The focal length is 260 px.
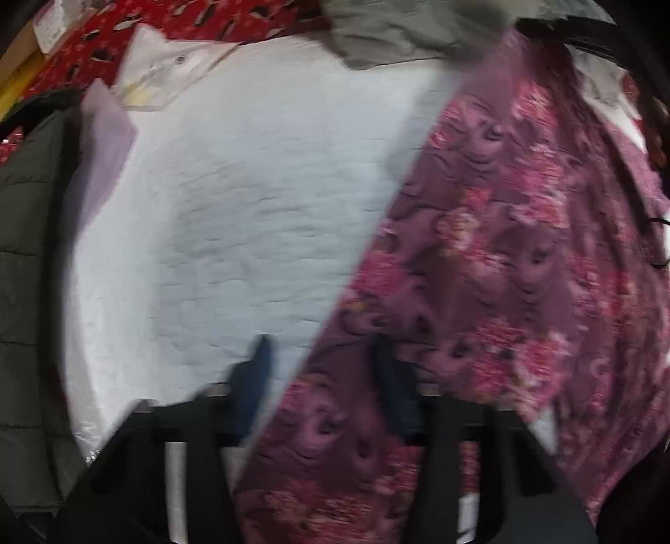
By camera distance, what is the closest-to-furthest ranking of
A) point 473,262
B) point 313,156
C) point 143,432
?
point 143,432 < point 473,262 < point 313,156

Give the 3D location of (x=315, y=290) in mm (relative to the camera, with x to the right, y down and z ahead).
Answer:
(-5, 6, 127)

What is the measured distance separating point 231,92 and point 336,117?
12.2 cm

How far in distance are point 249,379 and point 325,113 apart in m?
0.178

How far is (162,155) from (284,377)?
210 millimetres

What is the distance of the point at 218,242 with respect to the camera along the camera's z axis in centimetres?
14.3

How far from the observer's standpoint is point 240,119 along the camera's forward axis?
174 millimetres

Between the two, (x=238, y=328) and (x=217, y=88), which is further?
(x=217, y=88)

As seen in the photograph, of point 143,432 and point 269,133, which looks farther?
point 269,133

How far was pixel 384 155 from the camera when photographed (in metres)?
0.146

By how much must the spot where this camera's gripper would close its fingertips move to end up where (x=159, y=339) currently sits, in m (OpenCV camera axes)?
(-0.104, 0.005, 0.005)

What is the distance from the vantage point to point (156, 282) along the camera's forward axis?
146 mm

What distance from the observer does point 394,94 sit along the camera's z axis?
16.5cm

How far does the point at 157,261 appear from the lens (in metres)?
0.150

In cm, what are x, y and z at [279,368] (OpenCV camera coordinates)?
(-2.2, 4.5, 11.8)

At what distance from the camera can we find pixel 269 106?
0.573 feet

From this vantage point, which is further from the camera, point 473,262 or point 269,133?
point 269,133

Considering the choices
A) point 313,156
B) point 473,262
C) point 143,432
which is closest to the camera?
point 143,432

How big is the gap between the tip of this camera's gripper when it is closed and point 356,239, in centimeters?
5.7

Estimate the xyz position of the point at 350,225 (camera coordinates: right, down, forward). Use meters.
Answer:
(0.013, -0.027, 0.135)

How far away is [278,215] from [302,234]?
1.9cm

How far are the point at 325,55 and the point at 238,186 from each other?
18.8cm

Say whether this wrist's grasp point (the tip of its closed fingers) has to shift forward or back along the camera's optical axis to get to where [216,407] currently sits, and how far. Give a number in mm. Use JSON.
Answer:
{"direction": "back", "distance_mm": 64}

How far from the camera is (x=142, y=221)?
0.161m

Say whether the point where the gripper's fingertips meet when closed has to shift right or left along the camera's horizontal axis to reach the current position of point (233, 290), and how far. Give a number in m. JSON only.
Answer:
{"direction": "left", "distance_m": 0.049}

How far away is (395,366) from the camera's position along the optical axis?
0.087 metres

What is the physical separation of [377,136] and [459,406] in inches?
6.28
